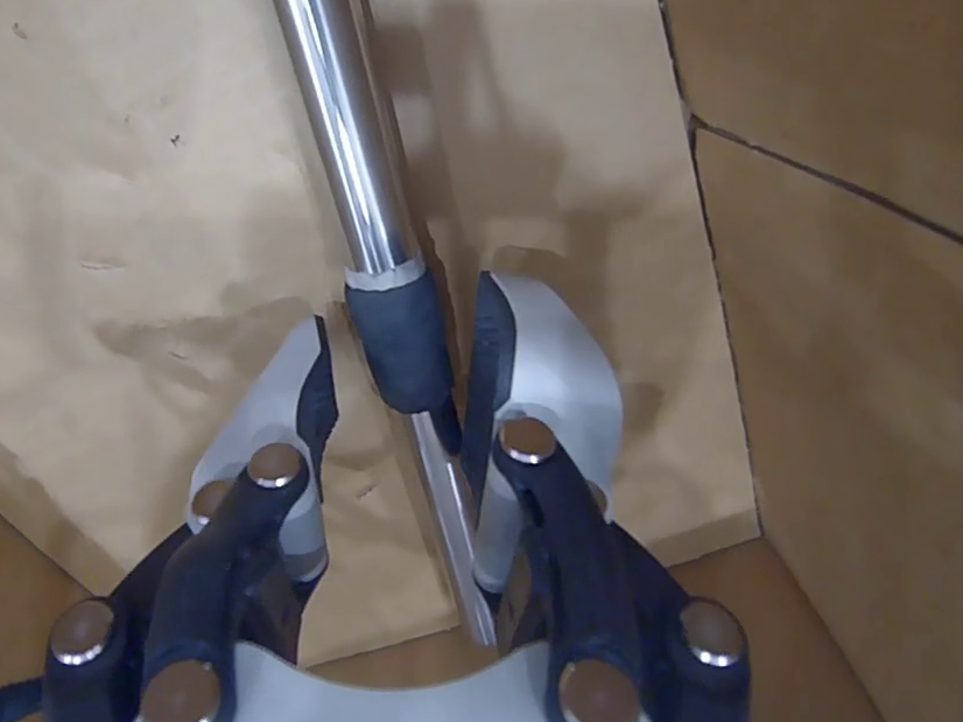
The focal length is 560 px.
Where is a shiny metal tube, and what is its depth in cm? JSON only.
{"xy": [308, 27], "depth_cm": 9.7}
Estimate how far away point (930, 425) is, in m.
0.080
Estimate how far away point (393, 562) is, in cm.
18.6
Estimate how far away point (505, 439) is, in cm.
8.6
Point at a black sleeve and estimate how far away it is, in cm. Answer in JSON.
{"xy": [401, 347], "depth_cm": 12.5}
